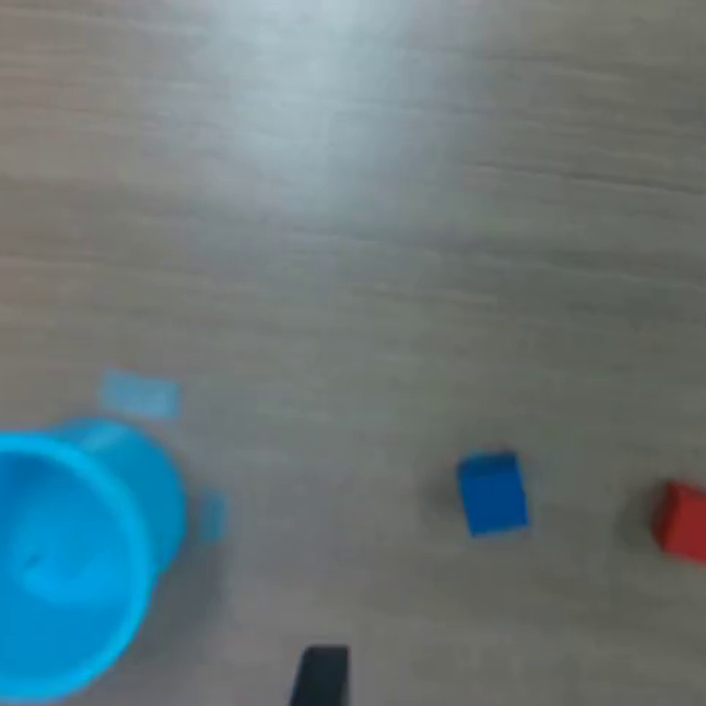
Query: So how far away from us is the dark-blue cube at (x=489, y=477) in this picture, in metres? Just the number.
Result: 0.371
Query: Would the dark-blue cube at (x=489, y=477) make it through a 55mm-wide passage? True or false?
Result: true
